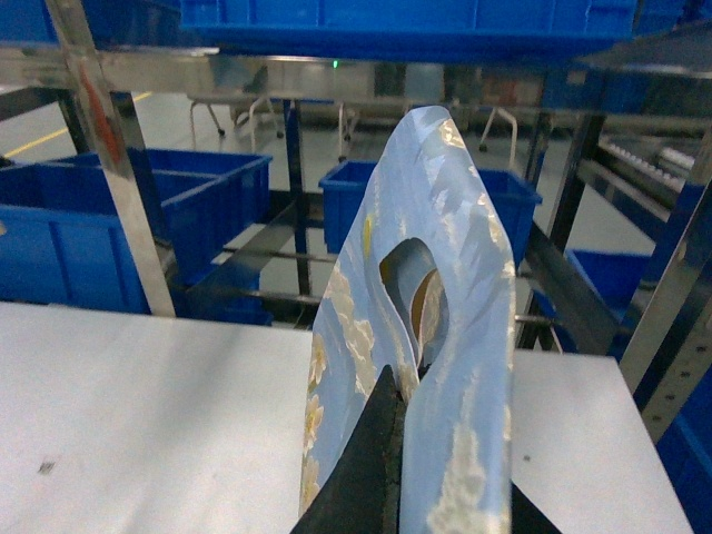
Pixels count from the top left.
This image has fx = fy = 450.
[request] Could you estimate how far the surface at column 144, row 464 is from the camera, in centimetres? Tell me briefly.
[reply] The camera is 44.9 cm from the surface at column 144, row 464.
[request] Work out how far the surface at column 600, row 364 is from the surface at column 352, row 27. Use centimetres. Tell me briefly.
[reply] approx 48.6 cm
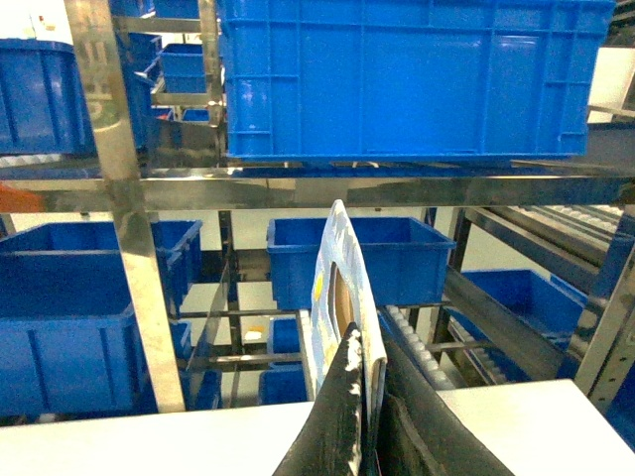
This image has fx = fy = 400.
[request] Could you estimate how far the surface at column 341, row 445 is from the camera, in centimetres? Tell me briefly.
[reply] The camera is 6.3 cm from the surface at column 341, row 445.
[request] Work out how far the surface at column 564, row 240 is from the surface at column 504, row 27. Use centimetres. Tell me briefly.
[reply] approx 60.2 cm
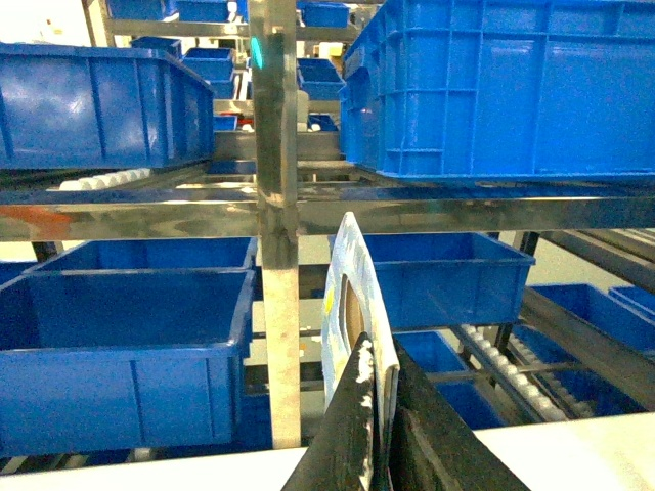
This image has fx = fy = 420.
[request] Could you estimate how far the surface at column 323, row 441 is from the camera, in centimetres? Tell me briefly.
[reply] The camera is 6.6 cm from the surface at column 323, row 441.
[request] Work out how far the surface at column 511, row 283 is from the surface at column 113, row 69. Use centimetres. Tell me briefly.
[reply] approx 92.2 cm
